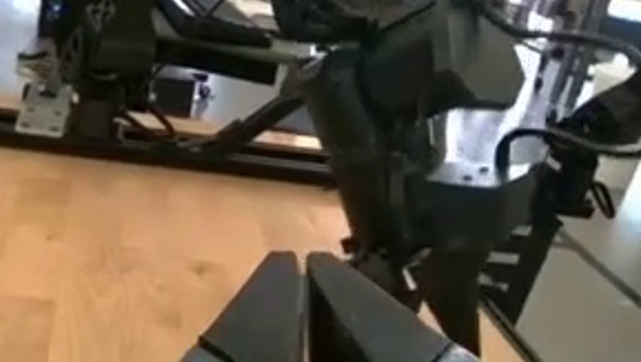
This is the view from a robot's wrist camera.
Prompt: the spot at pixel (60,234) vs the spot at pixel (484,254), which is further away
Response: spot at pixel (60,234)

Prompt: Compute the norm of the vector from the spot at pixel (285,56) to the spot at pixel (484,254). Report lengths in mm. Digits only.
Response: 773

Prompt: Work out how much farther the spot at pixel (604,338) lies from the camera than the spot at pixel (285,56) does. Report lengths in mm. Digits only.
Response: 1427

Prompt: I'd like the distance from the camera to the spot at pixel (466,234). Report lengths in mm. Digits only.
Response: 443

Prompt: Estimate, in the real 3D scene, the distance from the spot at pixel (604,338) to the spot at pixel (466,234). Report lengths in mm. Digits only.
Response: 2386

